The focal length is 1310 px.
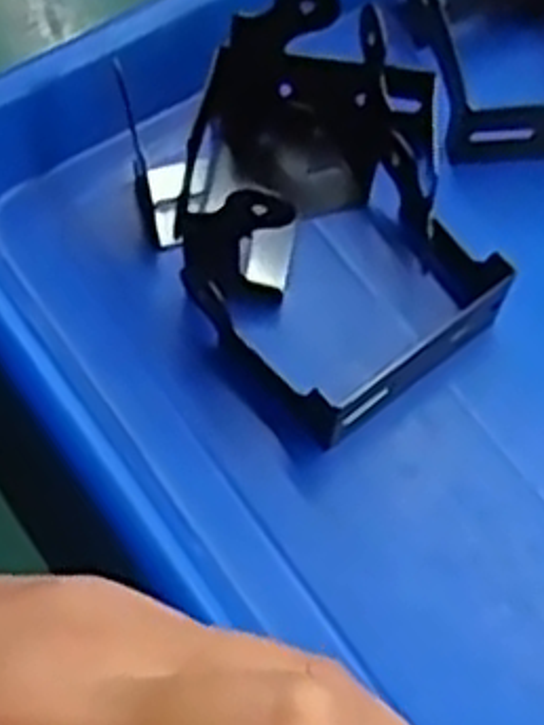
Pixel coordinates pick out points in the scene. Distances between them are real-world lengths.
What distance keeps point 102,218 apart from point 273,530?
0.319ft

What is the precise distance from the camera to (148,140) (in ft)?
1.193

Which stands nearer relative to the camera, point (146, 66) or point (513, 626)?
point (513, 626)

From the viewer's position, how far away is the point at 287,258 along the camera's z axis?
34.4 centimetres

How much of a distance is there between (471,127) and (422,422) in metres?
0.079

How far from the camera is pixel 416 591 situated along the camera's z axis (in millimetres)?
312

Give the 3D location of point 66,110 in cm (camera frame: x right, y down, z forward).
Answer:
(-5.5, -6.8, 34.7)

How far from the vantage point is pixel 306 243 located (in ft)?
1.138

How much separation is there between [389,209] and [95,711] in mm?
202

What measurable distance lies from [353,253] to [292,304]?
2.2 centimetres

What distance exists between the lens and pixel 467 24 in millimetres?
384

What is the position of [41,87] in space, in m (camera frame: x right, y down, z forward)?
(-0.061, -0.073, 0.340)

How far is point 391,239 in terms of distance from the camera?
0.353 metres

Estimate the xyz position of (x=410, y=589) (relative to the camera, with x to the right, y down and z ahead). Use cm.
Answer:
(3.2, 5.3, 31.2)

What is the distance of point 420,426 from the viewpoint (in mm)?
333

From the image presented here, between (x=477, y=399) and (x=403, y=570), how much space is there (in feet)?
0.162

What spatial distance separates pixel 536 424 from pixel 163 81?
0.137m

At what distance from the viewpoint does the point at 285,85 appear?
0.351 meters

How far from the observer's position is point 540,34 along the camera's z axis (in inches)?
15.35

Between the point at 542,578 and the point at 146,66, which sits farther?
the point at 146,66
